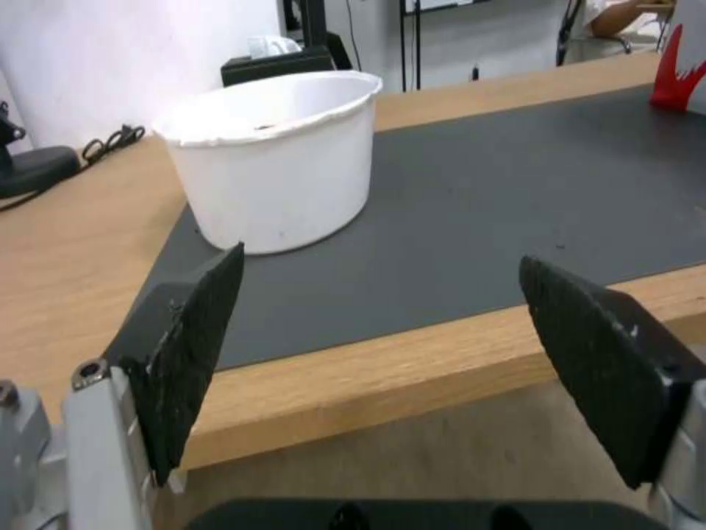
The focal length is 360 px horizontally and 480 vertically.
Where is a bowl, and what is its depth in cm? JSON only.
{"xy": [273, 161], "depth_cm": 28.2}
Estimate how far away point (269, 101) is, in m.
0.458
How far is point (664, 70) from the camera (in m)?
0.509
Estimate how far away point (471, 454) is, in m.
1.075
